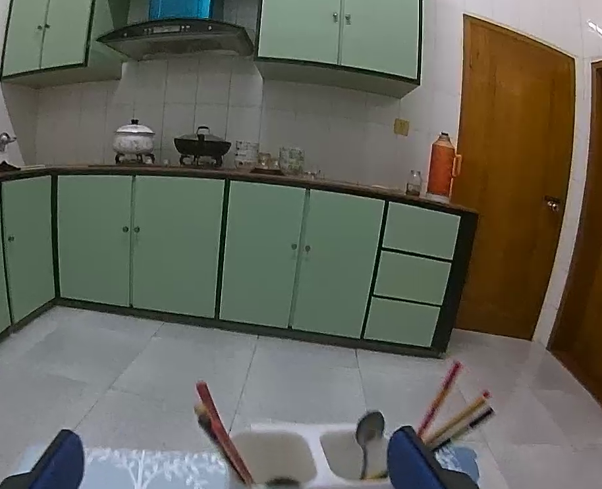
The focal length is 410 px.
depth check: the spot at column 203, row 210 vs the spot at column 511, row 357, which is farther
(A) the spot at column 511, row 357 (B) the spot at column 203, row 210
(A)
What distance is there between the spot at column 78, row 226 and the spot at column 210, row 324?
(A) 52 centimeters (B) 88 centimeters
(B)
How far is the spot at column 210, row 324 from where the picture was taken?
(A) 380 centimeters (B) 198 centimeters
(B)
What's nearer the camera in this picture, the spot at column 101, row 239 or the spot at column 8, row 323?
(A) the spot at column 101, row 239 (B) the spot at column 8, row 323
(B)
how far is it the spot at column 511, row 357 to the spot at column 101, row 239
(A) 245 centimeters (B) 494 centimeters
(A)
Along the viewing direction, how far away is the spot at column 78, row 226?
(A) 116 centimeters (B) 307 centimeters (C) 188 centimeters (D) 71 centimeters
(C)
